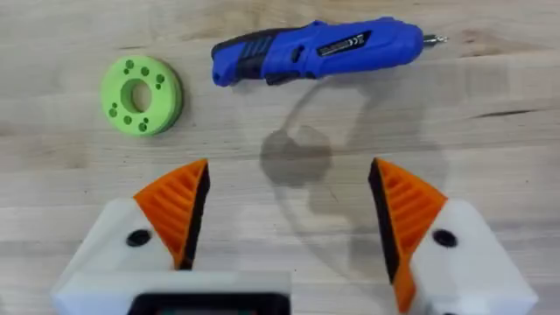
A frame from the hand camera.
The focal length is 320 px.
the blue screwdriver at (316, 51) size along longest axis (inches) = 7.7
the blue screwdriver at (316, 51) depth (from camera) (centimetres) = 29.1
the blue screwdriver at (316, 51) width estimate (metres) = 0.050
